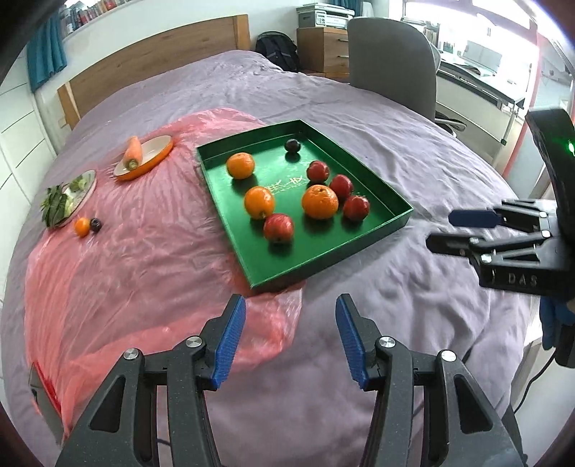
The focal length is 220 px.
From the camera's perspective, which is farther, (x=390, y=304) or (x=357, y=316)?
(x=390, y=304)

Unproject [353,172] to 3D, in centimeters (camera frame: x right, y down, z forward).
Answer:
(10.4, -11.1, 32.9)

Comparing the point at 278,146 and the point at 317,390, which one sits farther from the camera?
the point at 278,146

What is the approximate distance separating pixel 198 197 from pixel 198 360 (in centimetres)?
27.9

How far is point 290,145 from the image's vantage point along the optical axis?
35.9cm

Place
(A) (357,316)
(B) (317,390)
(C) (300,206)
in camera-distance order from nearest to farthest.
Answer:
(A) (357,316) → (B) (317,390) → (C) (300,206)

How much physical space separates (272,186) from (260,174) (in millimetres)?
38

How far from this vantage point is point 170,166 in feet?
1.20

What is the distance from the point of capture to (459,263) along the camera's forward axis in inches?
8.52

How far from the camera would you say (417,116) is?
0.50 metres

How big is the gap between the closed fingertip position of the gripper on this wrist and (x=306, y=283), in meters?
0.10

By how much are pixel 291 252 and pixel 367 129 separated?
1.178ft

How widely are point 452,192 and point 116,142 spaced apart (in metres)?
0.92

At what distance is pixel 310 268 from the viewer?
0.22 metres

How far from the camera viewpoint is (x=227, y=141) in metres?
0.37

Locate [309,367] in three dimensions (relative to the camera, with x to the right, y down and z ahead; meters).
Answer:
(0.019, 0.113, 0.176)

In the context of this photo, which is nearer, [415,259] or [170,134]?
[415,259]

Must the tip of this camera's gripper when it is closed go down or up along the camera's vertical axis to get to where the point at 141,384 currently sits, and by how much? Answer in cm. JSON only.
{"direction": "down", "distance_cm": 1.7}

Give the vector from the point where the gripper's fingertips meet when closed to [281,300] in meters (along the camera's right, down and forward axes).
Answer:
(-0.006, 0.017, 0.065)

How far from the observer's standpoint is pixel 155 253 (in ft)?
0.82

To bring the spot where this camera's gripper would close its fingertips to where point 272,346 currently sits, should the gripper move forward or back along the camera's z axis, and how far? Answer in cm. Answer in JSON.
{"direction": "forward", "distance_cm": 3.8}

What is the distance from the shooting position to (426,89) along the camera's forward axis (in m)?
0.50

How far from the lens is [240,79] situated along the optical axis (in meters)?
0.84

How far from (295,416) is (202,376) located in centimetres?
13.9

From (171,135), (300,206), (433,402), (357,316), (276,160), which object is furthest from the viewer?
(171,135)

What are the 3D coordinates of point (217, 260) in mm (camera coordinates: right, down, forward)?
(-81, 20, 243)

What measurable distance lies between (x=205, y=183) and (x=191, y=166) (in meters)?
0.07
